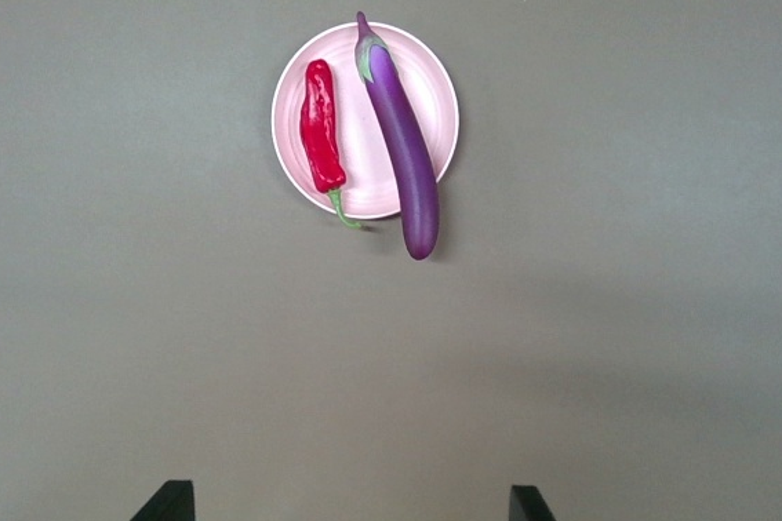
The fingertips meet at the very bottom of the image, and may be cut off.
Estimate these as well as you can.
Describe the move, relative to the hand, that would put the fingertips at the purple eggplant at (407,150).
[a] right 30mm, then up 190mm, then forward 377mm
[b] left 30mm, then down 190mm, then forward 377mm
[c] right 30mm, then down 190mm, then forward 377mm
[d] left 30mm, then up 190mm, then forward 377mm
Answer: [a]
